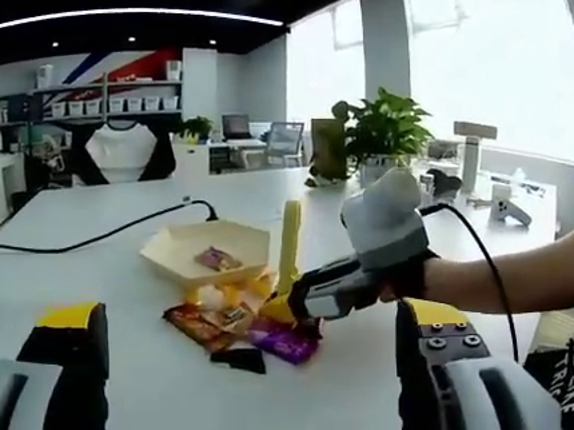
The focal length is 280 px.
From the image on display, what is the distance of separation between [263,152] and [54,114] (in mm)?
3722

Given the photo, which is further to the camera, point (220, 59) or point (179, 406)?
point (220, 59)

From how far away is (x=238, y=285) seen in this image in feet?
1.19

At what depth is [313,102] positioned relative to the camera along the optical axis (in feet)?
11.89

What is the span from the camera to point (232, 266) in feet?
1.29

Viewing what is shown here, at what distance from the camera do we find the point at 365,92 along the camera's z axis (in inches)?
109.79

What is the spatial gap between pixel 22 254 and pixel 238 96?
5270 mm

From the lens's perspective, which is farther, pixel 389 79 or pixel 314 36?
pixel 314 36

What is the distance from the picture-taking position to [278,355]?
252 mm

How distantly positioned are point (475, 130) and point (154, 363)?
1873 millimetres

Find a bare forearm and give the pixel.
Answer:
(541, 273)

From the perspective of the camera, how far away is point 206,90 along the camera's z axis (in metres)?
4.56

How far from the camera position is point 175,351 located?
243mm

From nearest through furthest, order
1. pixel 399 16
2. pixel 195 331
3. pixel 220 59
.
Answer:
pixel 195 331
pixel 399 16
pixel 220 59

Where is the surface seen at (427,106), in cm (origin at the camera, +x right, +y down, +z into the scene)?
(134.1, -95.4, 223.6)

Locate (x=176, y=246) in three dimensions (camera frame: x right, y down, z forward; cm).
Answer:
(-19.2, 5.9, 46.7)

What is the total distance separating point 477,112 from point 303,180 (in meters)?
1.85

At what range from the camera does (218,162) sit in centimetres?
344.1
